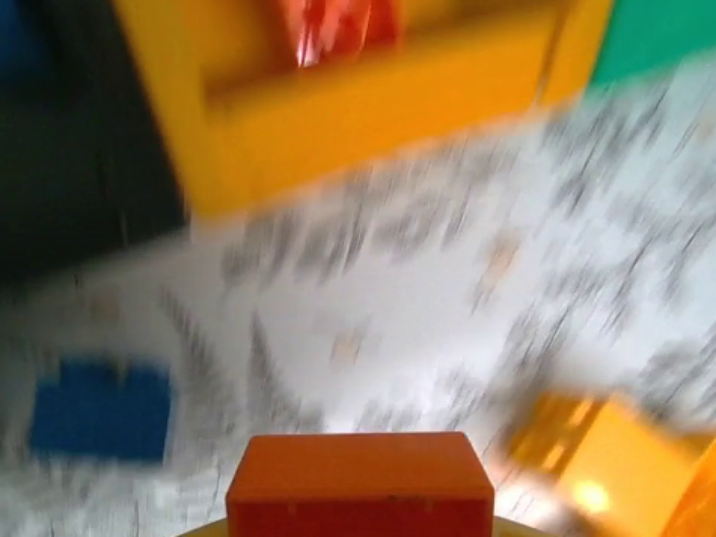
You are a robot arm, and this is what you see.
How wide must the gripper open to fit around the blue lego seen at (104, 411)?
3.1 centimetres
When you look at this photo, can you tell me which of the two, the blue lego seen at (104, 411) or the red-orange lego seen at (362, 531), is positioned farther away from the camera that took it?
the blue lego
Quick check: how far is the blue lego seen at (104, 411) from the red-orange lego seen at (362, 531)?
9.9 centimetres
